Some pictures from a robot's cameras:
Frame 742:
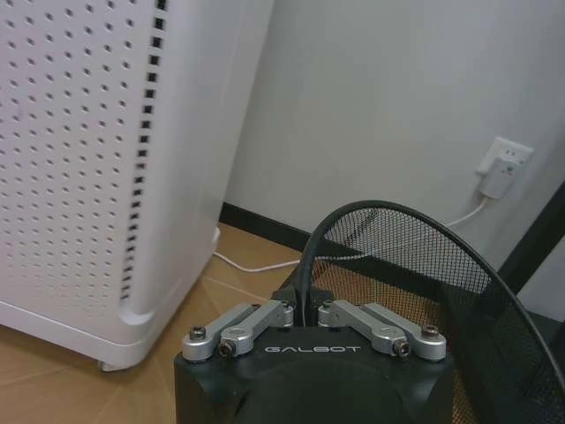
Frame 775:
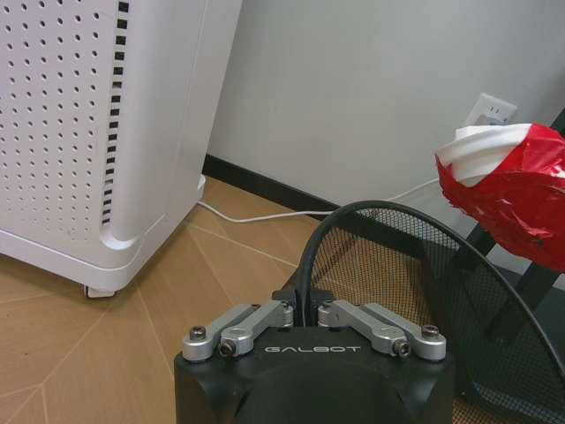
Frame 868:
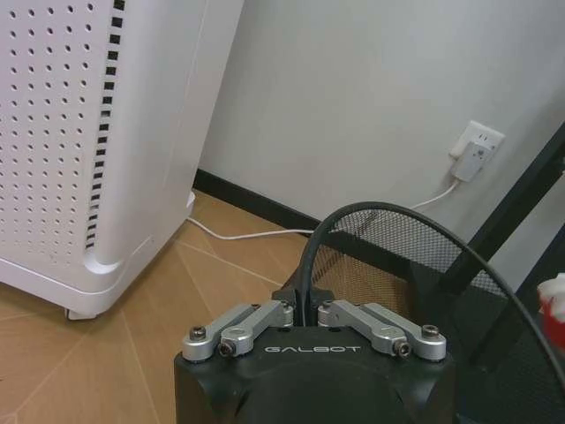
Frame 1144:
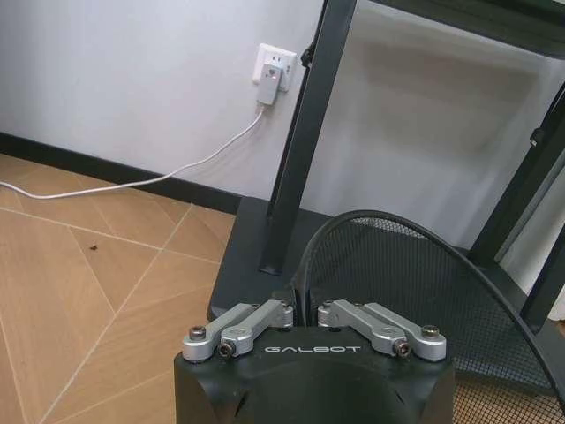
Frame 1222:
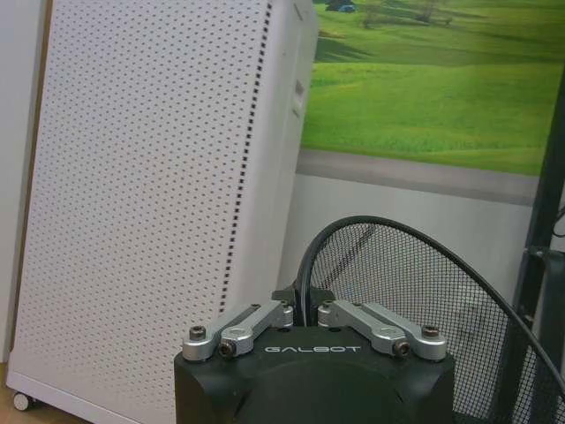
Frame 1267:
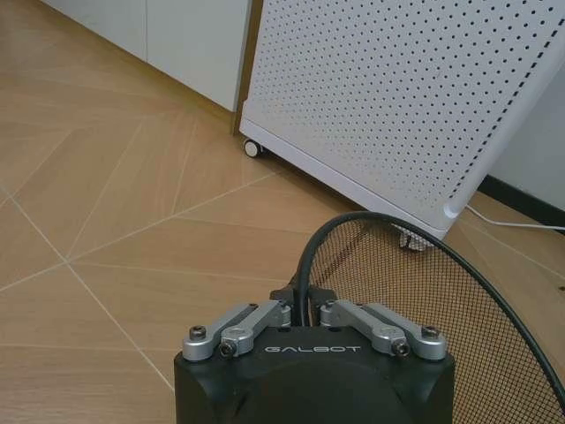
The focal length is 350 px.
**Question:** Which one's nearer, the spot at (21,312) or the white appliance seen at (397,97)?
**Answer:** the spot at (21,312)

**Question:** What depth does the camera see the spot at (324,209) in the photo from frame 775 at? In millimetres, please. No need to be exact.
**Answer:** 942 millimetres

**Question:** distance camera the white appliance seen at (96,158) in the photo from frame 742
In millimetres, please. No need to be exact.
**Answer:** 327 millimetres

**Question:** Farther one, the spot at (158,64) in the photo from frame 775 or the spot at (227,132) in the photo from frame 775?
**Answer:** the spot at (227,132) in the photo from frame 775

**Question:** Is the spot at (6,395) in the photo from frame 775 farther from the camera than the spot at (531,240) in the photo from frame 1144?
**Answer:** no

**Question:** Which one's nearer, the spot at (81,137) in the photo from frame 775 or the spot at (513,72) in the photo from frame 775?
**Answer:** the spot at (81,137) in the photo from frame 775

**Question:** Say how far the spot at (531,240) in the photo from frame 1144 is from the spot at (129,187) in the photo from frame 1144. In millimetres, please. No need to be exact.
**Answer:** 1047 millimetres

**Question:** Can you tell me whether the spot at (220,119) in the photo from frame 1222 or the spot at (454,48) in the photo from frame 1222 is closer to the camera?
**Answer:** the spot at (220,119) in the photo from frame 1222

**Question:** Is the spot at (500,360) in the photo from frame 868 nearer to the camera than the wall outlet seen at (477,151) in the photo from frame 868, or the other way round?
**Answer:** the spot at (500,360) in the photo from frame 868

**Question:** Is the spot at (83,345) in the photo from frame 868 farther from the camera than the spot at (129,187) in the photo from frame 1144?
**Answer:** no

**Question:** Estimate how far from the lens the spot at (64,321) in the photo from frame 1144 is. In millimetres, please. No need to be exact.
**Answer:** 535 millimetres

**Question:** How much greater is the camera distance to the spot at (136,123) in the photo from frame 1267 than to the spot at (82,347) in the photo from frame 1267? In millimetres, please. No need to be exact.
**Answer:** 513 millimetres

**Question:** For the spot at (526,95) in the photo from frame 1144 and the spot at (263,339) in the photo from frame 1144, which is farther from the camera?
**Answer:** the spot at (526,95) in the photo from frame 1144

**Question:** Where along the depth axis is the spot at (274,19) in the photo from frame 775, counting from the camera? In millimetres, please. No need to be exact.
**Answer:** 760 millimetres

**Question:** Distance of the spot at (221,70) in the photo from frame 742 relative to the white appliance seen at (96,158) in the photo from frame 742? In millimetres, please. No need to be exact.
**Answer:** 157 millimetres

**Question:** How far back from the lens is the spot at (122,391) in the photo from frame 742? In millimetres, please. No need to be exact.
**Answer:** 483 millimetres

